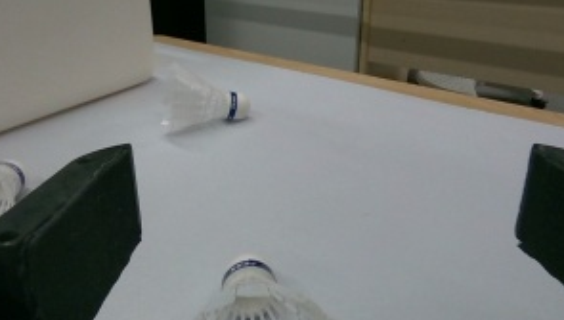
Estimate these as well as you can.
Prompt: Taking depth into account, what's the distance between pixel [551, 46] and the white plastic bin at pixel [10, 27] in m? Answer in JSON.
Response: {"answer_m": 1.408}

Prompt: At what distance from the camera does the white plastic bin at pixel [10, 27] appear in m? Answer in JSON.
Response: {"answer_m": 0.341}

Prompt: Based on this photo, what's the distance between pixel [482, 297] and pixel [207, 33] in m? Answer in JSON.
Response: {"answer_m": 1.853}

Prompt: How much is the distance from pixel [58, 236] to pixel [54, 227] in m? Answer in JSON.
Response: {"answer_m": 0.002}

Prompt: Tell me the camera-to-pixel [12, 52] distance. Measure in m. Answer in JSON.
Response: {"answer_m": 0.350}

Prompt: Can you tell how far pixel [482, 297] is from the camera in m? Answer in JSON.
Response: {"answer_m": 0.208}

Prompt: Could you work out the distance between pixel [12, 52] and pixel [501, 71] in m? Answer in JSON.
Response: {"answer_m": 1.404}

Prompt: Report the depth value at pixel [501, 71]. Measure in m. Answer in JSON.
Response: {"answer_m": 1.351}

